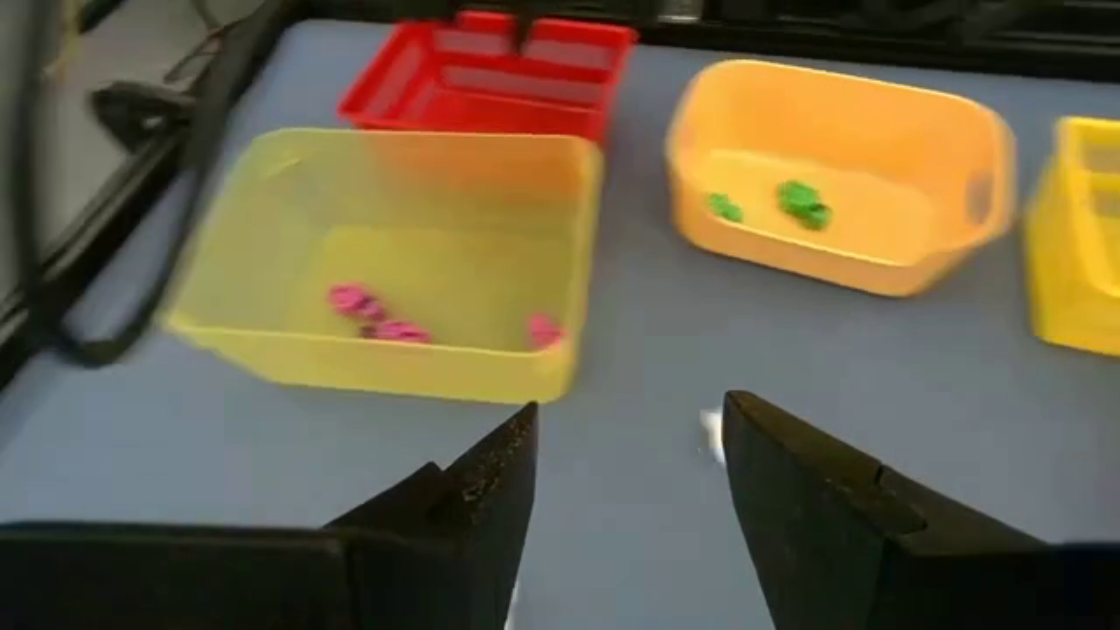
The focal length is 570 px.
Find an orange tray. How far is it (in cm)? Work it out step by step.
Pixel: (840, 167)
Edges: (821, 278), (859, 77)
Apparent span = sqrt((859 - 821)**2 + (278 - 77)**2) = 205 px
Actual span ~ 11.3 cm
Depth = focal length * actual span / apparent span = 570 * 11.3 / 205 = 31.4 cm
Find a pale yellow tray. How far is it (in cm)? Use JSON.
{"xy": [394, 263], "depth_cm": 33.1}
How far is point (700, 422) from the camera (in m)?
0.269
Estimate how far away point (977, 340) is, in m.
0.282
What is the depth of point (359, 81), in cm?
33.5
